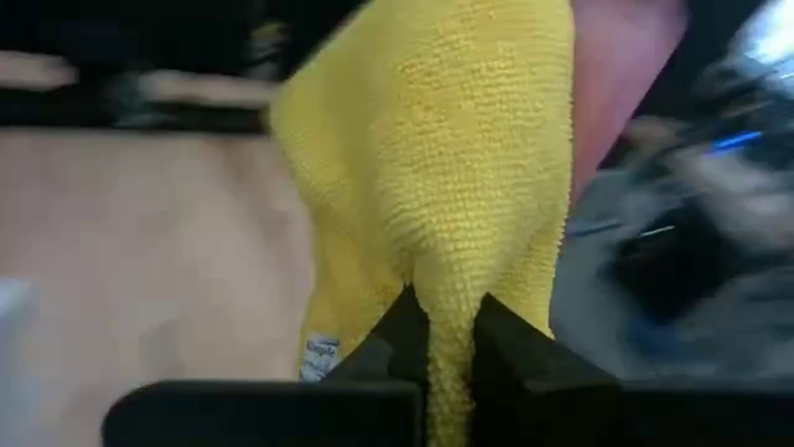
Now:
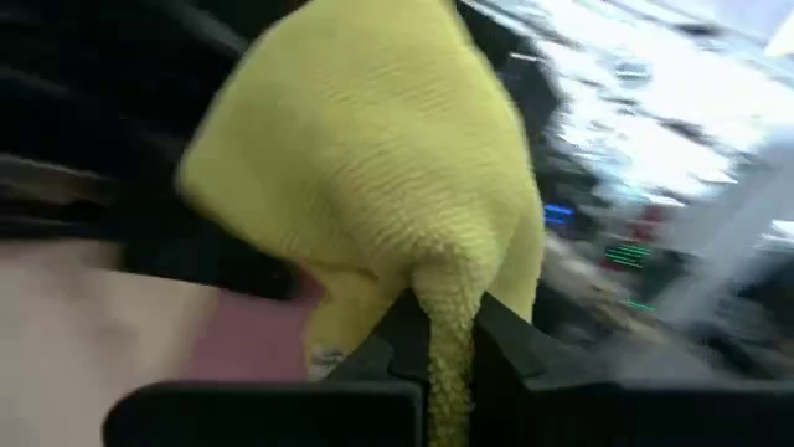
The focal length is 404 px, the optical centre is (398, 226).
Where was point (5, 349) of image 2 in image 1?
[170, 227]
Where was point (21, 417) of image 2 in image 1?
[186, 284]
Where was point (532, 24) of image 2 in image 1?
out of view
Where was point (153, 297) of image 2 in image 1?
[285, 196]
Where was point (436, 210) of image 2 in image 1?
moved
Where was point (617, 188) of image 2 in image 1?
out of view
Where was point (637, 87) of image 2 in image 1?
out of view
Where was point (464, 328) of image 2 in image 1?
on the gripper
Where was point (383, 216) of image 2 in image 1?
moved
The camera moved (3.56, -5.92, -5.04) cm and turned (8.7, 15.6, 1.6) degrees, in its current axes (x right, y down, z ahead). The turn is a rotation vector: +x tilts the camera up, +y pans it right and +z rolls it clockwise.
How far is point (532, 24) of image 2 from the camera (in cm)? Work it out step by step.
Same point in image 1: out of view, so can't triangulate
Estimated depth ~ 326.7 cm
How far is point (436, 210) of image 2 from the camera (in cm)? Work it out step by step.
Same point in image 1: it moved, so can't triangulate
Estimated depth ~ 8.6 cm
